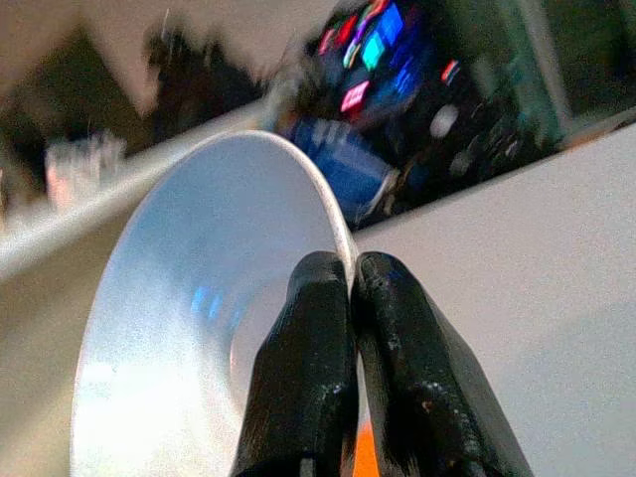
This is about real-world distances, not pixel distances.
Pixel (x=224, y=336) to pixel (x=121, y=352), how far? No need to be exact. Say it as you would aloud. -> Five centimetres.
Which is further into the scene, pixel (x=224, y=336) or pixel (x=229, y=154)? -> Pixel (x=224, y=336).
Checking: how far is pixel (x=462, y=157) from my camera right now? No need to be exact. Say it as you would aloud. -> One hundred centimetres.
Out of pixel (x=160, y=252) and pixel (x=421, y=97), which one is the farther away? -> Pixel (x=421, y=97).
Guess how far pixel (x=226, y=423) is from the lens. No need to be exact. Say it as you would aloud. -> Eighteen centimetres.
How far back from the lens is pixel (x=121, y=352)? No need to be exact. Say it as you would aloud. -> Nineteen centimetres.
